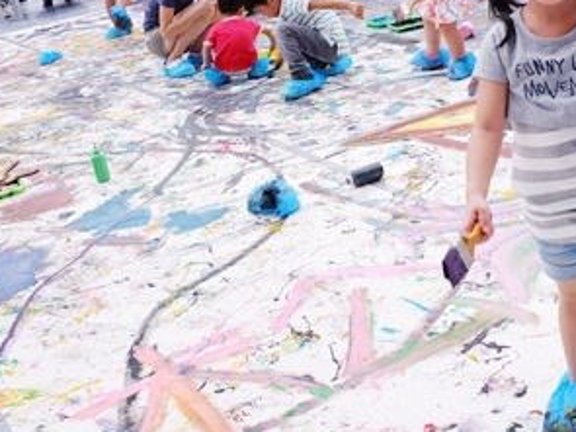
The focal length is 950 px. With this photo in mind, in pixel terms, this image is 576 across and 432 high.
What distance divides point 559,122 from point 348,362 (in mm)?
1099

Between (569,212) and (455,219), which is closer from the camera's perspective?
(569,212)

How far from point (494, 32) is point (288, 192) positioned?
2031mm

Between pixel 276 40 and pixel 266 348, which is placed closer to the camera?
pixel 266 348

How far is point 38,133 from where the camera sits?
5.93 metres

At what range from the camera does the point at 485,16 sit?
656 cm

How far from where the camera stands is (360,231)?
12.0 feet

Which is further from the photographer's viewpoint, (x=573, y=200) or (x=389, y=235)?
(x=389, y=235)

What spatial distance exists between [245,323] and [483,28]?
381 cm

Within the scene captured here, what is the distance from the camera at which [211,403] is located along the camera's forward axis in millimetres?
2727

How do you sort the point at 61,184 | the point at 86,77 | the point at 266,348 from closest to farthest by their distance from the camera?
the point at 266,348
the point at 61,184
the point at 86,77

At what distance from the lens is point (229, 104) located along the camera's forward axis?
5.83 metres

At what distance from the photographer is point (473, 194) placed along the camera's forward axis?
1979mm

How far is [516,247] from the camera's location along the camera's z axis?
3279 millimetres

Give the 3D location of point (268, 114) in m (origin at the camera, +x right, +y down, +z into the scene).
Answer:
(-0.11, -0.59, 5.46)

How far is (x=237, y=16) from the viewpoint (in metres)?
6.39

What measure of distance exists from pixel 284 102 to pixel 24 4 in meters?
7.21

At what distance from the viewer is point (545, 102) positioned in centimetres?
199

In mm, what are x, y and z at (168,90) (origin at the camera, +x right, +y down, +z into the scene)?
(-811, -854, 6457)

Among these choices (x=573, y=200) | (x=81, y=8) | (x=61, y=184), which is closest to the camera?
(x=573, y=200)

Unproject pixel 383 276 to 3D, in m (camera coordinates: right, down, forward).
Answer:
(0.33, 0.21, 3.28)

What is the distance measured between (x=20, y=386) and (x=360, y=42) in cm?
427

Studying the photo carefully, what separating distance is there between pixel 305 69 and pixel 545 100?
3811 mm
